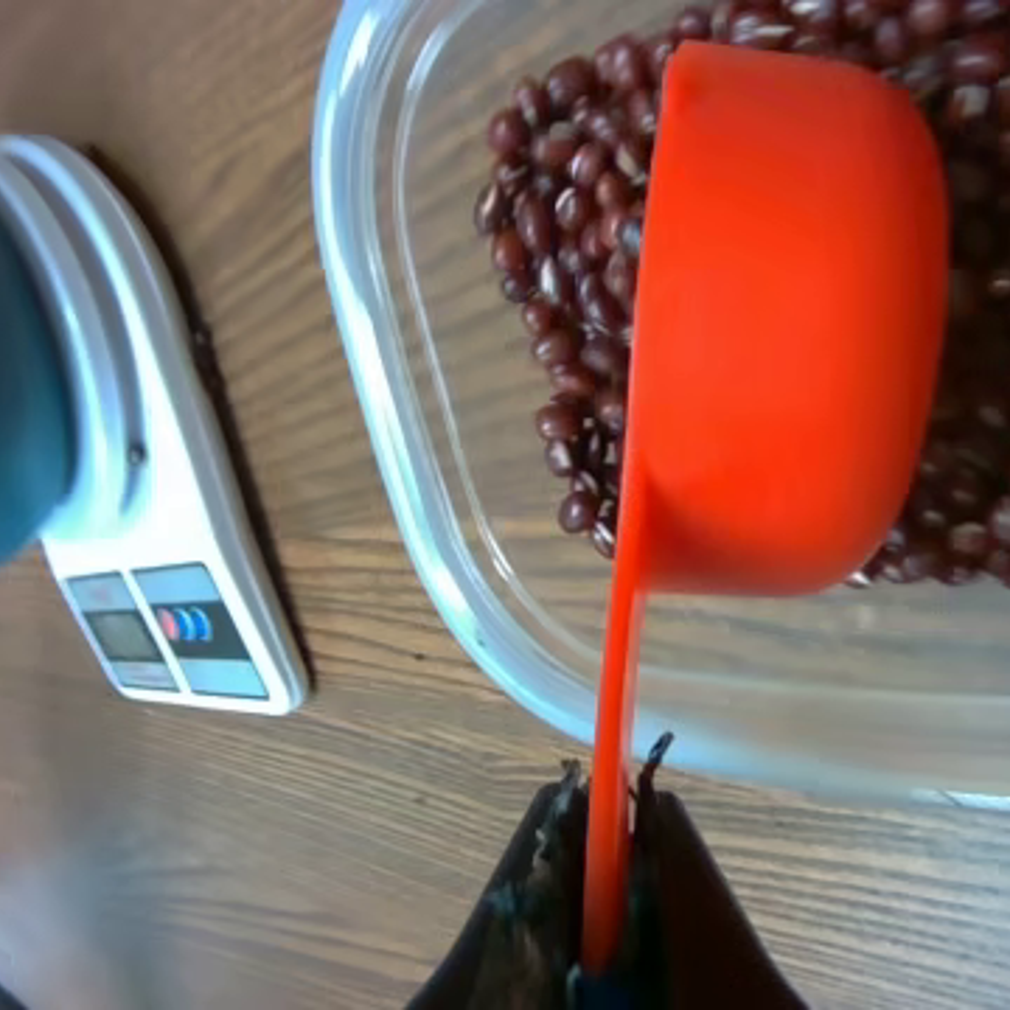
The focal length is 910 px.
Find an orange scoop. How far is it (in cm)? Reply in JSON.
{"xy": [792, 256], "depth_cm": 9.1}
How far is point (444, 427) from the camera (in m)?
0.25
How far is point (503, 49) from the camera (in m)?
0.20
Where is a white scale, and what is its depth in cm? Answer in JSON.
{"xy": [150, 545], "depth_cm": 32.8}
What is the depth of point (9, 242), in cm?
27.8
